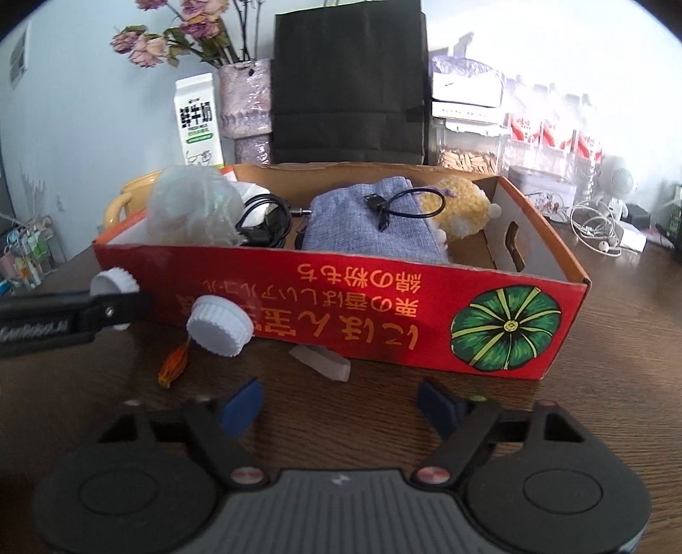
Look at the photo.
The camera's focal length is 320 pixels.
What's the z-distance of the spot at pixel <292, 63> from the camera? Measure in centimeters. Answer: 40 centimeters
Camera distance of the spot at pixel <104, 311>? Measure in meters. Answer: 0.12 meters
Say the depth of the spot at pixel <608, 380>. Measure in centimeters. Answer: 16 centimeters
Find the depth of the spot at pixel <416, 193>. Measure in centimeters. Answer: 25 centimeters
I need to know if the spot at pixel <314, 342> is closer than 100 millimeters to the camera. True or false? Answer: false
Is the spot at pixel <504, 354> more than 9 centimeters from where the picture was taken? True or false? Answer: true
